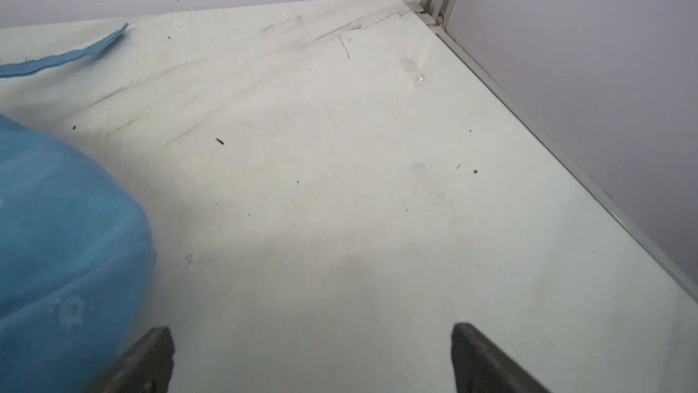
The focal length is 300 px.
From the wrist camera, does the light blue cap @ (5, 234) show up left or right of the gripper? left
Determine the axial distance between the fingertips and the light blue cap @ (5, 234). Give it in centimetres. 2.4
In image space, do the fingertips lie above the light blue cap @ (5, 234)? no
